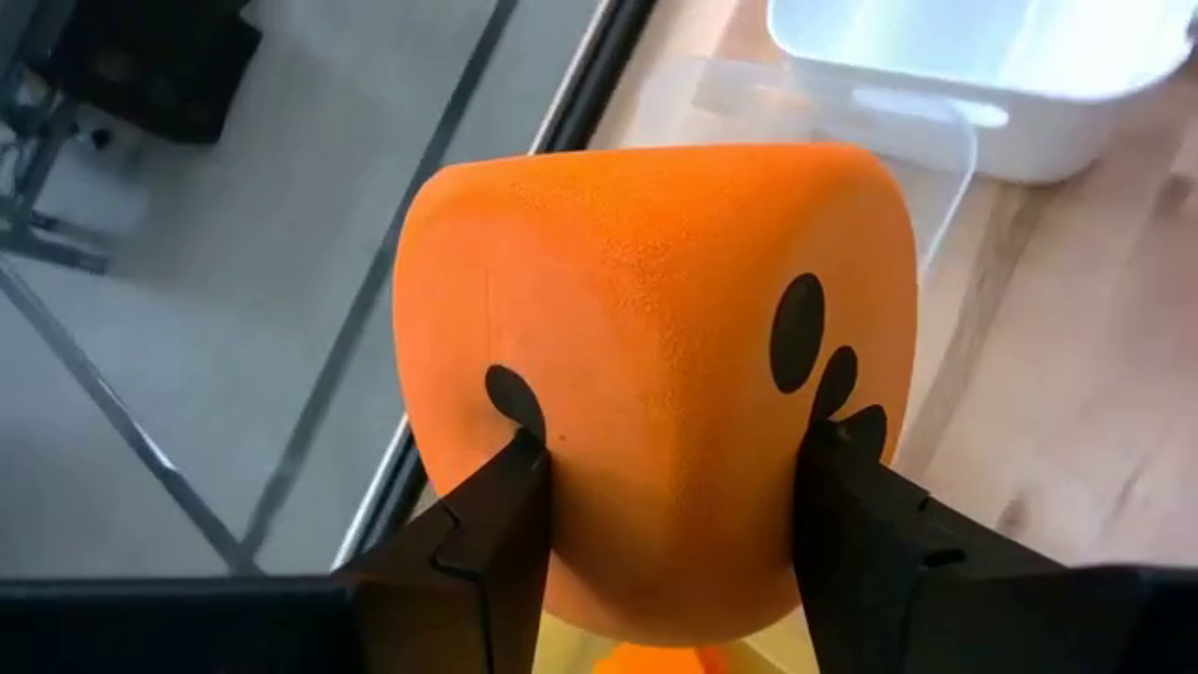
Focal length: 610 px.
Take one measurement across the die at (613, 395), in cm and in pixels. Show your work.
True size: about 9.3 cm
Edge pixels: (404, 399), (906, 390)
Apparent size = sqrt((906 - 404)^2 + (399 - 390)^2) = 502 px
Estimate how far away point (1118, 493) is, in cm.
23.0
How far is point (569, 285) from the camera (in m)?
0.081
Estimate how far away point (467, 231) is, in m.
0.091
